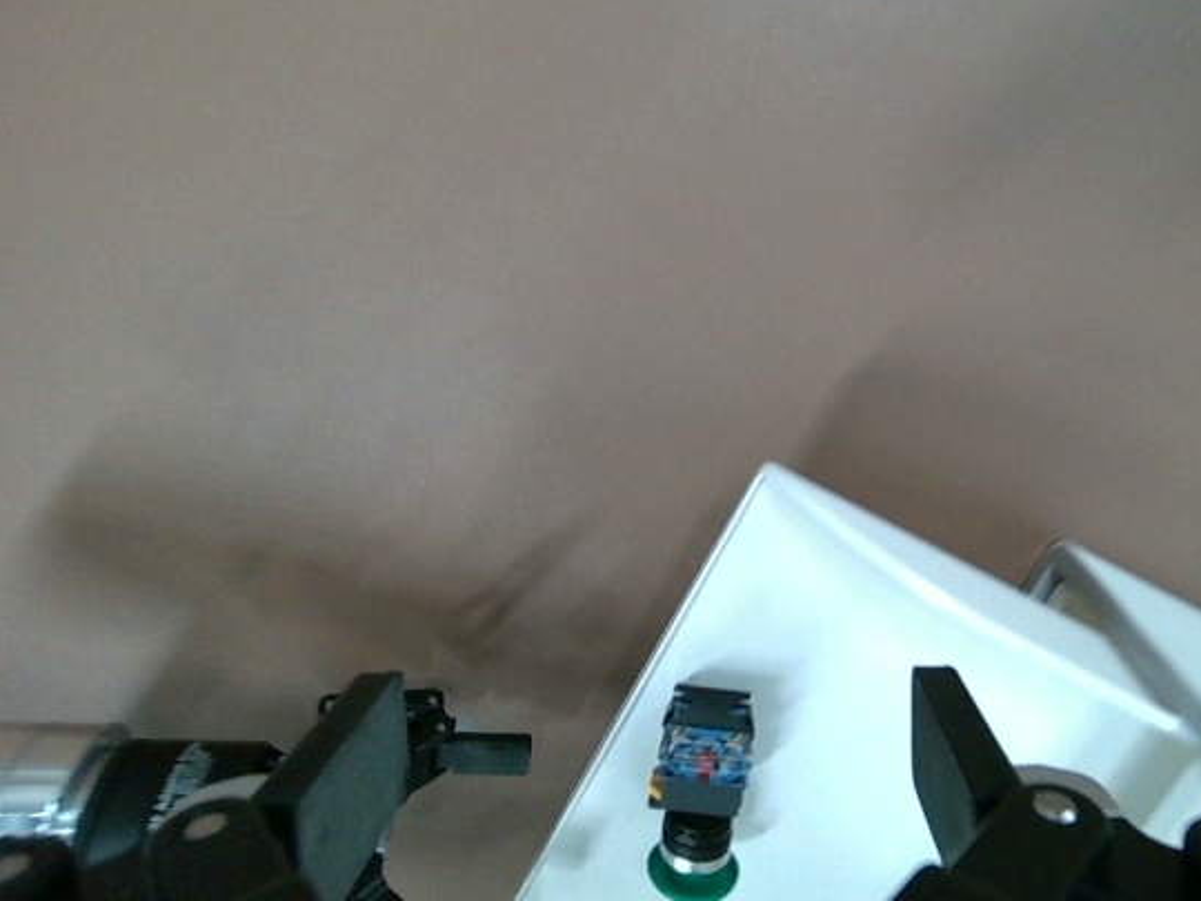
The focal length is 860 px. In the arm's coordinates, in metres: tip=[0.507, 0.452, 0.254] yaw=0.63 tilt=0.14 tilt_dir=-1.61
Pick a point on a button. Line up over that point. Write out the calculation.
Button: pixel (706, 779)
Spot straight below the gripper: (733, 376)
Offset right in the picture: about -0.005 m
Offset up in the picture: about -0.135 m
Picture right, in the arm's axes = (cos(yaw), sin(yaw)) = (cos(0.63), sin(0.63)) = (0.808, 0.589)
Picture up, in the arm's axes = (-sin(yaw), cos(yaw)) = (-0.589, 0.808)
Move = offset right * picture right + offset up * picture up = -0.005 * (0.808, 0.589) + (-0.135) * (-0.589, 0.808) = (0.075, -0.112) m
Target = tip + move = (0.507, 0.452) + (0.075, -0.112) = (0.582, 0.340) m
Length of the move = sqrt(0.075^2 + (-0.112)^2) = 0.135 m
Lined up already (within 0.02 m)? 0.135 >= 0.02, so no
